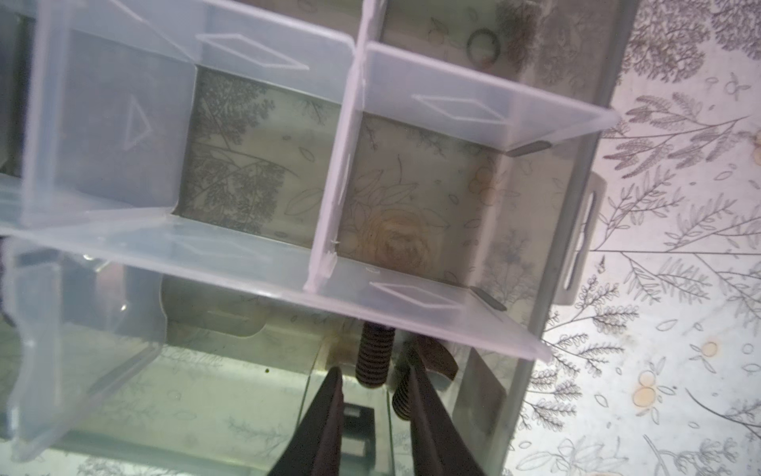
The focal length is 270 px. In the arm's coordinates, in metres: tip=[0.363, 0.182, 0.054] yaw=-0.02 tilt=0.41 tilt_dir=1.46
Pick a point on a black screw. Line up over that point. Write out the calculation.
Black screw: at (371, 372)
Going straight down, the gripper lands at: (372, 362)
Gap right in the image ~ -0.001 m
Gap up in the image ~ -0.004 m
Image right, in the arm's axes = (cos(yaw), sin(yaw)) = (cos(-0.02), sin(-0.02)) = (1.000, -0.020)
Image up, in the arm's axes = (-sin(yaw), cos(yaw)) = (0.020, 1.000)
Move = gap right * image right + gap up * image up = -0.001 * (1.000, -0.020) + (-0.004) * (0.020, 1.000) = (-0.001, -0.004) m
Target = tip + move = (0.363, 0.182) + (-0.001, -0.004) = (0.362, 0.178) m
Length of the move = sqrt((-0.001)**2 + (-0.004)**2) = 0.004 m
Lined up before the move (within 0.02 m)? 0.004 < 0.02, so yes
